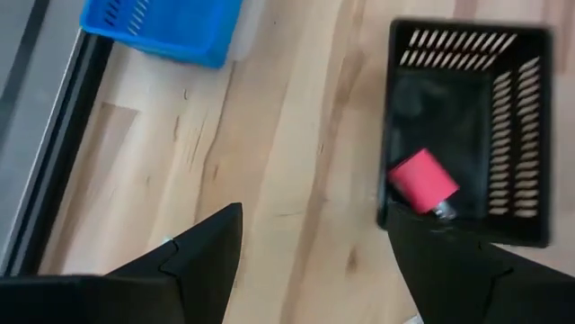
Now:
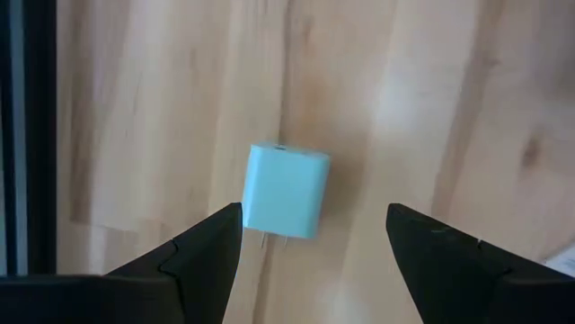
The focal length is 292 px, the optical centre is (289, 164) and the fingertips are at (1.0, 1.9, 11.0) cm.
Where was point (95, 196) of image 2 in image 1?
[69, 254]
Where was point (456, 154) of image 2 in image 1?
[304, 259]
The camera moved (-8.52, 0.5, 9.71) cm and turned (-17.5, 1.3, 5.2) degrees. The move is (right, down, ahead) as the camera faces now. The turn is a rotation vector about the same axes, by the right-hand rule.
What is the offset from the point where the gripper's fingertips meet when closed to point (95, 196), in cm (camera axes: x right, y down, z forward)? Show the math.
In image 1: (69, 254)
Lens distortion: too large to triangulate
Depth ≈ 18.7 cm
Right of the camera ≈ -12.6 cm
Down from the camera ≈ 2.1 cm
Offset = (right, down, depth) - fingertips = (-12.6, 2.1, 18.7) - (1.0, 1.9, 11.0) = (-13.6, 0.2, 7.7) cm
Between the fingers? no
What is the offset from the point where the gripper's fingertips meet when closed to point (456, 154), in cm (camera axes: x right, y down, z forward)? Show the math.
In image 1: (304, 259)
Lens distortion: small
Corrected for the turn = (304, 259) rotated by (17.5, -1.3, -5.2) degrees = (301, 165)
Disparity in x = 301 - 456 = -155 px
Pixels from centre = 301 - 289 = 12 px
Depth = (focal length * move right - pixels from centre * move ahead) / disparity = (292 * (-8.52) - 12 * 9.71) / (-155) = (-2487.84 - 116.52) / (-155) = -2604.36 / (-155) = 16.8 cm
Right of the camera = (x - centre x) * depth / focal length = (456 - 289) * 16.8 / 292 = 9.6 cm
Down from the camera = (y - centre y) * depth / focal length = (154 - 164) * 16.8 / 292 = -0.6 cm
Offset = (right, down, depth) - fingertips = (9.6, -0.6, 16.8) - (1.0, 1.9, 11.0) = (8.6, -2.5, 5.8) cm
Between the fingers? no
